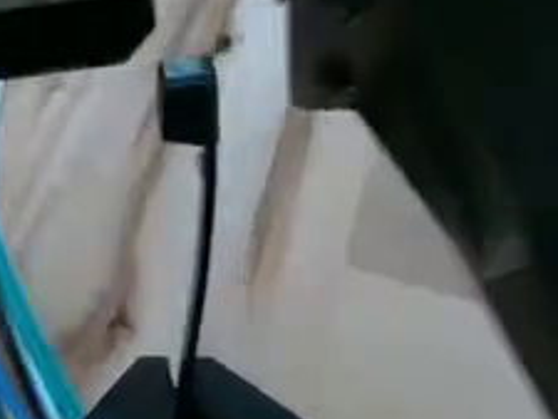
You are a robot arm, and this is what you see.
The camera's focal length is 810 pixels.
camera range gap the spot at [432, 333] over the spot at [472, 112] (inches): 4.4
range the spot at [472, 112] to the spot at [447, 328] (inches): 4.8
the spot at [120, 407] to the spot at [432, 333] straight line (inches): 5.3
